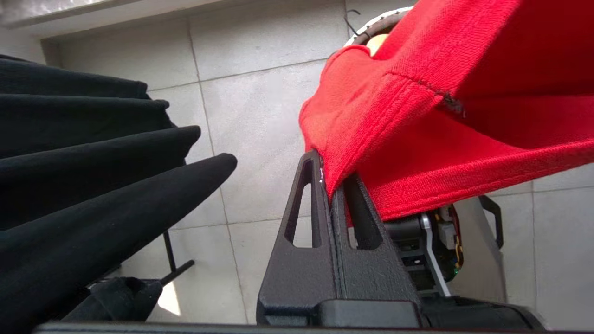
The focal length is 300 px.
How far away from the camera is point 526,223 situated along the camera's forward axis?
1.177m

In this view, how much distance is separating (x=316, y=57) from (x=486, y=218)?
824 millimetres

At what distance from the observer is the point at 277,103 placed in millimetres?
1221

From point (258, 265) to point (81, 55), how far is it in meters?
1.185

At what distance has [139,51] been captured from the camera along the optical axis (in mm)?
1238

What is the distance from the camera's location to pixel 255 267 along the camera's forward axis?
53.26 inches

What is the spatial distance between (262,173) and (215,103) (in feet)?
1.163

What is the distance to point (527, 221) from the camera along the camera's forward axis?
117.4 cm

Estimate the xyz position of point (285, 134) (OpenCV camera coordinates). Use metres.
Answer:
(-0.051, -0.154, 1.242)

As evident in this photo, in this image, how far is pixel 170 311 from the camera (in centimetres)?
146.3

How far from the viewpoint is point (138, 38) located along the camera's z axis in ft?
4.019

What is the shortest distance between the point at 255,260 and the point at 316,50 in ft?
3.017

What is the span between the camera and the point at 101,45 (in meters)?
1.251

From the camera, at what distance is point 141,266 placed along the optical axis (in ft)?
4.589

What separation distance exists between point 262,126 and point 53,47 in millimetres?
937

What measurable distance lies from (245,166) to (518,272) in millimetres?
1221

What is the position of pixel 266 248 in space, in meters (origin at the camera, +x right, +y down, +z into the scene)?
(-0.138, 0.337, 1.326)

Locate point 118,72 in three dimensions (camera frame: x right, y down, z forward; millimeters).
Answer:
(-759, -425, 1266)
